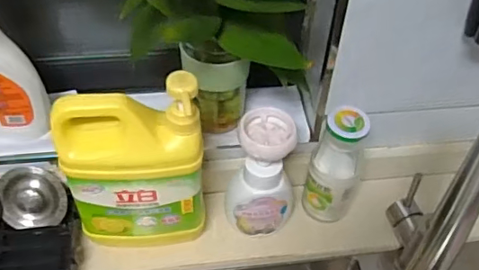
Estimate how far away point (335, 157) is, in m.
0.617
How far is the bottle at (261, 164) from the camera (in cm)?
63.7
